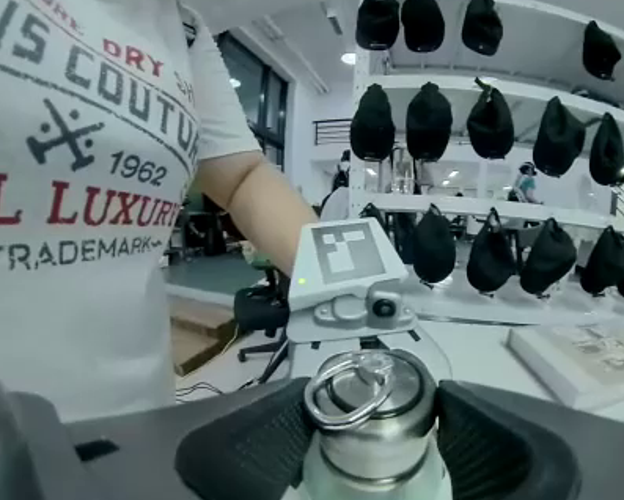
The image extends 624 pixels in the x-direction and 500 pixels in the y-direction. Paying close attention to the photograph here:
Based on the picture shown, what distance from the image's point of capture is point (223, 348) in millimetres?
1793

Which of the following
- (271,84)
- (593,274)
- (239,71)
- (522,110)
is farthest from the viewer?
(271,84)

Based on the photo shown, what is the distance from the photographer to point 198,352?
5.223ft

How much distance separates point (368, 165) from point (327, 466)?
834 millimetres

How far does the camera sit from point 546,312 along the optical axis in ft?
1.778

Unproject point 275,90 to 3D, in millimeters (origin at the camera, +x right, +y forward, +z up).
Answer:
(-1080, 5598, 3999)

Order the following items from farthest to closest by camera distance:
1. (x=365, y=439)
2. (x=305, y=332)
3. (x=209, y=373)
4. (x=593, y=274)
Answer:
(x=209, y=373), (x=593, y=274), (x=305, y=332), (x=365, y=439)

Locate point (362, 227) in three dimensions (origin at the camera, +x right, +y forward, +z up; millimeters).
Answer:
(39, 186, 18)

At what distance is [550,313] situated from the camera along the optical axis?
0.527m

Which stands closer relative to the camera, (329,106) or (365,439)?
(365,439)

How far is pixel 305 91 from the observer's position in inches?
230.51

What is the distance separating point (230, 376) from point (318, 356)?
1.571m

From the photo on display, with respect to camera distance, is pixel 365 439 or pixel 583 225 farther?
pixel 583 225

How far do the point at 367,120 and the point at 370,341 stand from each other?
0.691m

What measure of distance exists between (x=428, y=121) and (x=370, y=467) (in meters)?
0.743

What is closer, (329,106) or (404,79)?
(404,79)

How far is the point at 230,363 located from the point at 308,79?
6.673m

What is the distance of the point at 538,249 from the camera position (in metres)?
0.512

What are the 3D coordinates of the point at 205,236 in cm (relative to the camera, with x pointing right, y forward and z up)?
(-205.2, 460.5, 26.2)

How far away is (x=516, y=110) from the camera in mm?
602

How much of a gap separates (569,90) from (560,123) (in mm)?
925

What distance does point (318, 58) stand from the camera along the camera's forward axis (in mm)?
4951

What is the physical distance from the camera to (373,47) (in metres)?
0.675
